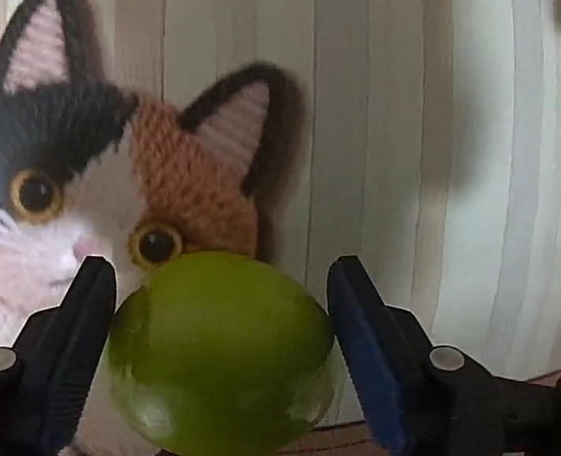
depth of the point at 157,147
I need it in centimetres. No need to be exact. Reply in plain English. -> The point at 157,147 appears at a camera distance of 13cm.
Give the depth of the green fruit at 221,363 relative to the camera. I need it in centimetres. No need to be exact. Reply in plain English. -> Along the camera's viewing axis, the green fruit at 221,363 is 10cm out.
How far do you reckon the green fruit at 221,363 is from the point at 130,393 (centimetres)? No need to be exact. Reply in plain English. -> The real-world distance between the green fruit at 221,363 and the point at 130,393 is approximately 2cm.
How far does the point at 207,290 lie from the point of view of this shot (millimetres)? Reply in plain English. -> The z-distance from the camera to the point at 207,290 is 104mm.
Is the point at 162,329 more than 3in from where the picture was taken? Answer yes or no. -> Yes
